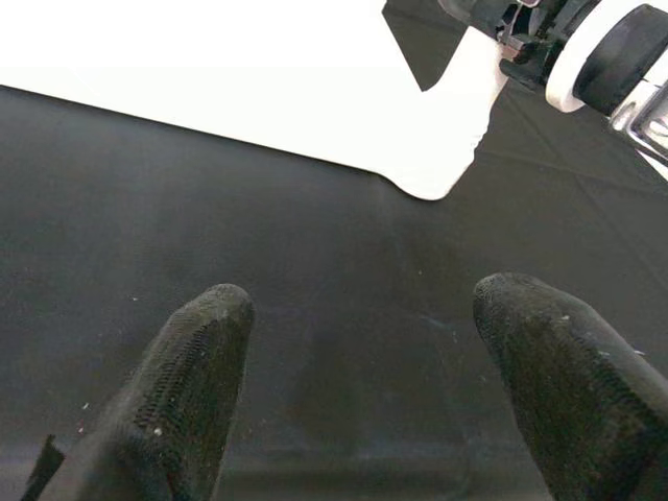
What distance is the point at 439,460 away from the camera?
0.716 ft

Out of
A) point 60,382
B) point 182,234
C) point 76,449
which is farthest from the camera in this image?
point 182,234

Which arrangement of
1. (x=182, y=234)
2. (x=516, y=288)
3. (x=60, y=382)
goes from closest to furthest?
(x=516, y=288) → (x=60, y=382) → (x=182, y=234)

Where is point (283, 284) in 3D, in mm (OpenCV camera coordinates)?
(-32, 21, 250)

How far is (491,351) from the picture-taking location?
3.86 inches

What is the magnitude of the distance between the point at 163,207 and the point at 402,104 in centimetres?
17.9

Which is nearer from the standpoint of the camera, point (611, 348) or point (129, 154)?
point (611, 348)

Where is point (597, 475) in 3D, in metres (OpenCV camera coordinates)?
(0.039, 0.034, 0.064)

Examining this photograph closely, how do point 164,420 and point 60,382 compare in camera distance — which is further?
point 60,382

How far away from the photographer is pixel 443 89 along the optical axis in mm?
300

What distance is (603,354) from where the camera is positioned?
0.214 ft

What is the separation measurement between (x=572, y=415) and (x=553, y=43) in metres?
0.224

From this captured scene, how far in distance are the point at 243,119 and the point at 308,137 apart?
0.048 meters

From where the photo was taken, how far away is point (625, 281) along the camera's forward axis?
0.384 metres

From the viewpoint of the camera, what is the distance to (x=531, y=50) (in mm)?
234

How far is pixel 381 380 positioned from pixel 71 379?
0.489 feet

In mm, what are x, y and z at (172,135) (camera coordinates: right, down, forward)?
(-116, -80, 298)

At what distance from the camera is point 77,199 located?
0.794ft

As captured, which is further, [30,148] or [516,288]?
[30,148]

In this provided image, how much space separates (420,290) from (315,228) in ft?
0.268

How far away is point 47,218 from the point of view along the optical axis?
229 mm

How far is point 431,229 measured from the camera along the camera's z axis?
33.1 centimetres

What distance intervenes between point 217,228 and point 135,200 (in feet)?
0.166
